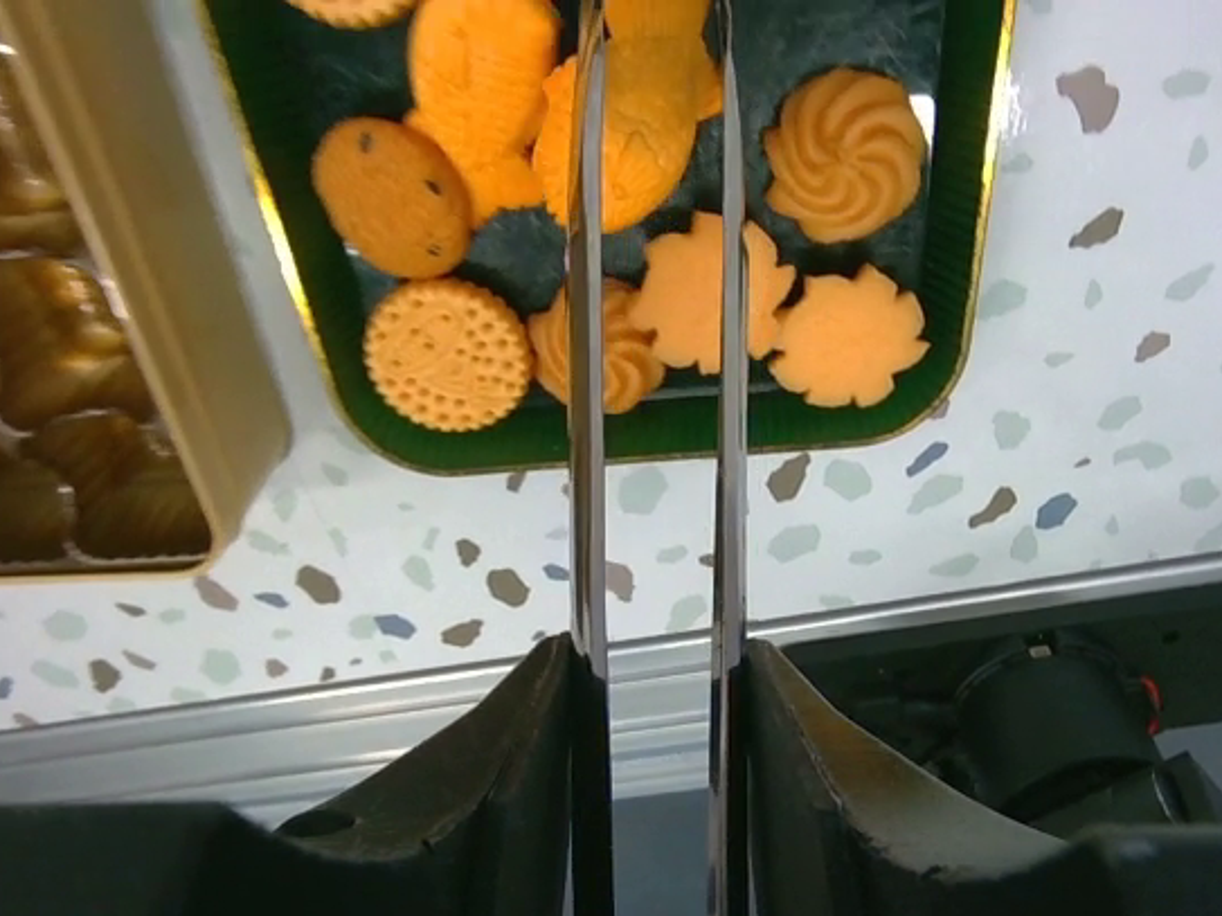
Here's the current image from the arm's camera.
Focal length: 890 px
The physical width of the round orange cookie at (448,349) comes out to 1.9 inches.
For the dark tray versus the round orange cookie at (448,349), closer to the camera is the dark tray.
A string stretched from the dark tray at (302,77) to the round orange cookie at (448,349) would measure 3.0 inches.
